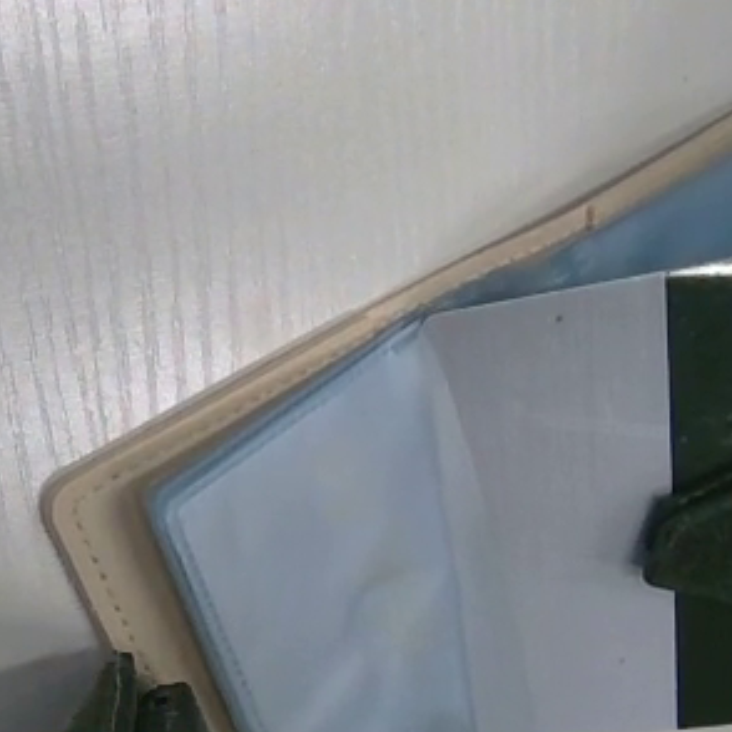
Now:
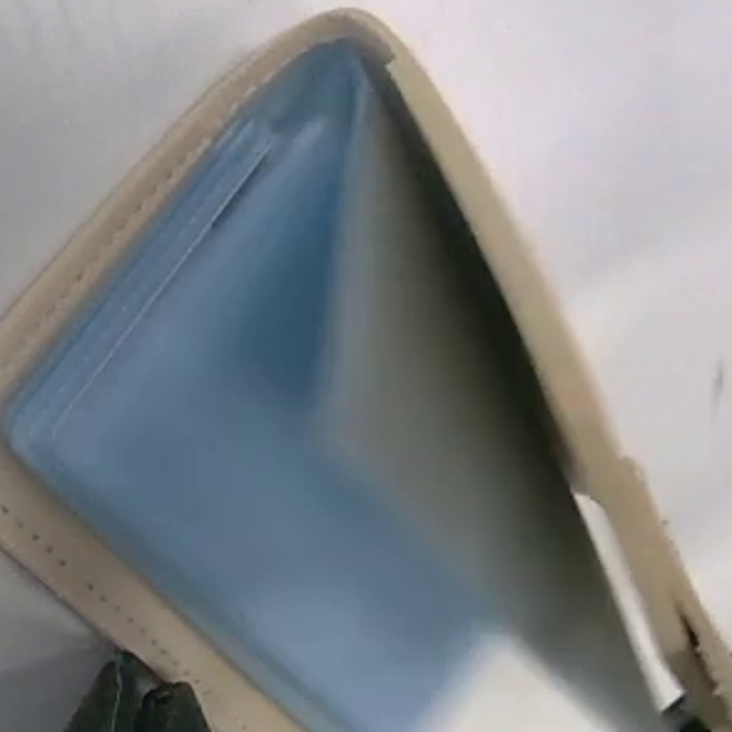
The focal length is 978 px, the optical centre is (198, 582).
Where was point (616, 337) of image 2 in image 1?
out of view
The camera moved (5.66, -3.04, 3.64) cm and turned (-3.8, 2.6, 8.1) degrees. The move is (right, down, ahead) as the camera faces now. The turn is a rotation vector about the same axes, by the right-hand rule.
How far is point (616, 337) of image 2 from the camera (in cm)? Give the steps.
Match in image 1: out of view, so can't triangulate
Depth ≈ 19.6 cm
